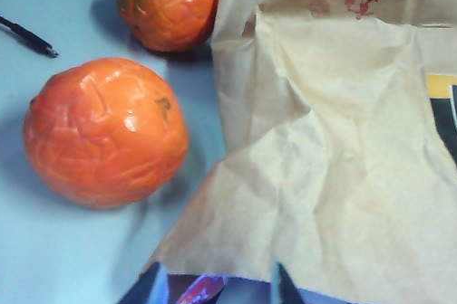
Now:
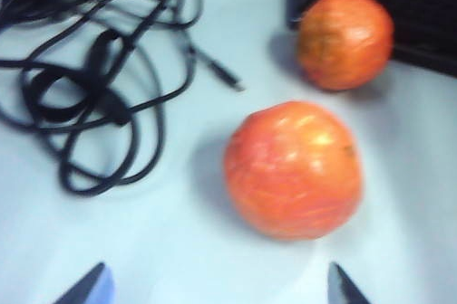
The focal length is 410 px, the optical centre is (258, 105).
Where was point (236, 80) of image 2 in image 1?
[44, 46]
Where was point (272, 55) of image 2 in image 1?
[95, 19]
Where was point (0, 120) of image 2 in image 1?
out of view
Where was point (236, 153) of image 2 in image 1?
[34, 121]
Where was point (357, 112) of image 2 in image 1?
[190, 70]
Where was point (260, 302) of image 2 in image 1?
[86, 275]
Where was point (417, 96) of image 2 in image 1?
hidden
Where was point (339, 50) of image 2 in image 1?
[156, 2]
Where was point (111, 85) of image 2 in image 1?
out of view
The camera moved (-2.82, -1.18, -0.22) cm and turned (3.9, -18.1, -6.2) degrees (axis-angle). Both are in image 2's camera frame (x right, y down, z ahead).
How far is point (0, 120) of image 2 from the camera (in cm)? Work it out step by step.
In image 1: out of view, so can't triangulate
Depth by eye ≈ 24.7 cm
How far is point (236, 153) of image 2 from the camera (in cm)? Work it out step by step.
In image 1: (34, 121)
Lens distortion: small
Without the rotation = (34, 121) rotated by (-3.9, 18.1, 6.2) degrees = (179, 131)
Disparity in x = 179 - 236 = -57 px
Pixels from centre = 179 - 258 = -79 px
Depth = (focal length × move right - pixels from centre × move ahead) / disparity = (410 × (-2.82) - (-79) × (-0.22)) / (-57) = (-1156.2 - 17.38) / (-57) = -1173.58 / (-57) = 20.6 cm
